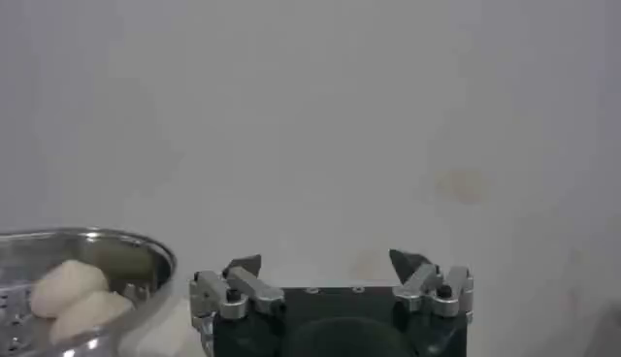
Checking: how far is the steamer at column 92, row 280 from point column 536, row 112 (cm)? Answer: 71.4 cm
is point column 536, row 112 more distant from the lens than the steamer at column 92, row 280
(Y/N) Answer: Y
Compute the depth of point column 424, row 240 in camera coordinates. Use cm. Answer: 58.9 cm
